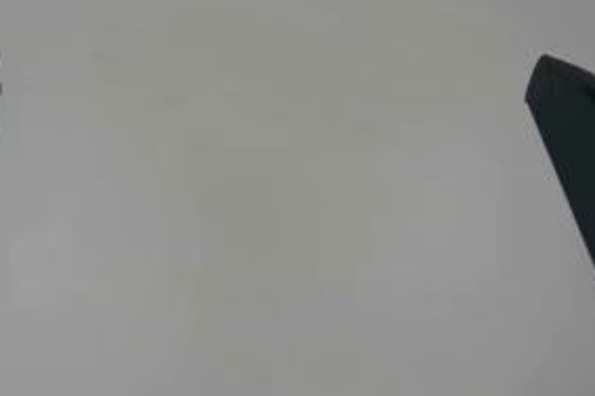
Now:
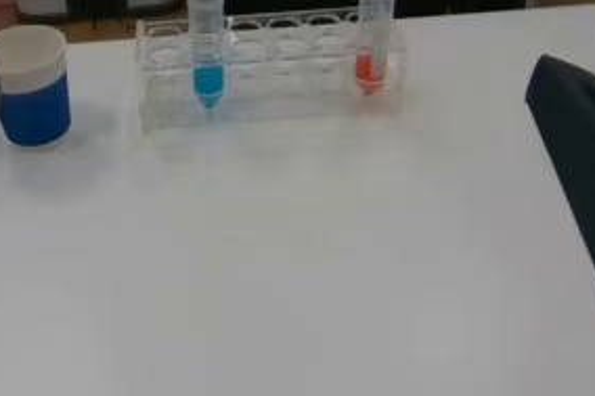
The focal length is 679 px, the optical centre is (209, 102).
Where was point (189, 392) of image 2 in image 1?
[193, 102]
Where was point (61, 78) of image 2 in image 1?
out of view
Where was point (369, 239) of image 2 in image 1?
out of view
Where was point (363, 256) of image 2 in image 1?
out of view
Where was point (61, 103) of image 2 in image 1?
out of view
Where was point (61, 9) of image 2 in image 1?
out of view
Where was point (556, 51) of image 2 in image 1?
out of view
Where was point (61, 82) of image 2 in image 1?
out of view
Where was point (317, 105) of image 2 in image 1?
out of view
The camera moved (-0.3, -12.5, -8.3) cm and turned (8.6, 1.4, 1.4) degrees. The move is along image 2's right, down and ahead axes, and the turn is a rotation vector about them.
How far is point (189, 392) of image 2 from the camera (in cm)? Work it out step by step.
Same point in image 1: (193, 102)
Lens distortion: small
Without the rotation = (193, 102) rotated by (-8.6, -1.4, -1.4) degrees = (177, 205)
Shift in y = 205 - 392 = -187 px
Pixels from centre = 205 - 102 = 103 px
Depth = (focal length · move down - pixels from centre · move ahead) / shift = (679 · (-12.5) - 103 · (-8.3)) / (-187) = (-8487.5 - (-854.9)) / (-187) = -7632.6 / (-187) = 40.8 cm
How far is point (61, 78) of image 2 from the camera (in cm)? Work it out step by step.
Same point in image 1: out of view, so can't triangulate
Depth by eye ≈ 57.3 cm
